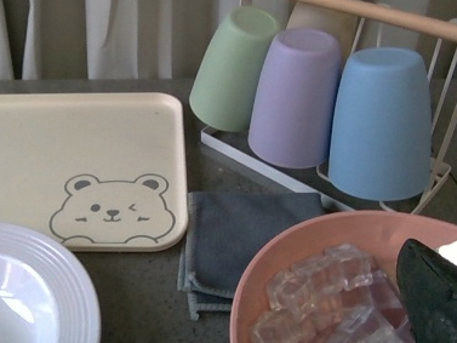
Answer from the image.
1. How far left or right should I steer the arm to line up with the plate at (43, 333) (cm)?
left: 8.9
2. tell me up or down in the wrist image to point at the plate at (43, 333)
down
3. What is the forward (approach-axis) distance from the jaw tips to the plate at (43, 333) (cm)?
14.9
